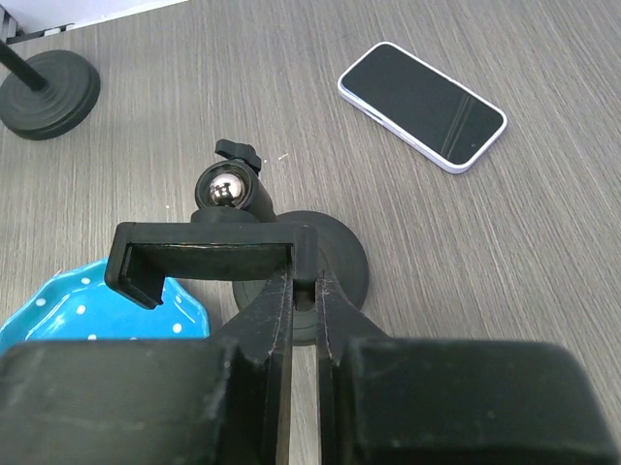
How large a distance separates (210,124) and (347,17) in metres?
0.190

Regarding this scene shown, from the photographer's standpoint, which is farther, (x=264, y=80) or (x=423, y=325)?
(x=264, y=80)

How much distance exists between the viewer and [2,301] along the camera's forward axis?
13.58 inches

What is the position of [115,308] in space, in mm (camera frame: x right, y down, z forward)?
(-166, 65, 320)

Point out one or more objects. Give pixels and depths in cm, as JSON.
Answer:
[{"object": "ball joint", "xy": [228, 189], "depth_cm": 16.4}, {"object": "phone", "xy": [423, 107], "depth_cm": 34.7}, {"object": "pole", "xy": [44, 93], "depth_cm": 40.5}]

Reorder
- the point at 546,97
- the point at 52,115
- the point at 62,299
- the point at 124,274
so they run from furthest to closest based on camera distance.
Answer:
the point at 52,115 → the point at 546,97 → the point at 62,299 → the point at 124,274

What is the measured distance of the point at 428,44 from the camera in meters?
0.385

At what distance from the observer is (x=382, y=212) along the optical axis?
33.0 cm

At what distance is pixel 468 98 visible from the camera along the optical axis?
34.4 cm

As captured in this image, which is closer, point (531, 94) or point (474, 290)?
point (474, 290)

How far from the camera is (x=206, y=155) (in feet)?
1.221

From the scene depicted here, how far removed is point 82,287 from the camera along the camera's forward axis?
32.7 cm

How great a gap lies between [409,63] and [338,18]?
4.19 inches

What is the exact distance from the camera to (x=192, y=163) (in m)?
0.371

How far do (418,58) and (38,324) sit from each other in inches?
16.86

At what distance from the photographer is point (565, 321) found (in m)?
0.282

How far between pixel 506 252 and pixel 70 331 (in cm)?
36.7

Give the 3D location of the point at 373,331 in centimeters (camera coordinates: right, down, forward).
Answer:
(1.4, 2.2, 8.5)
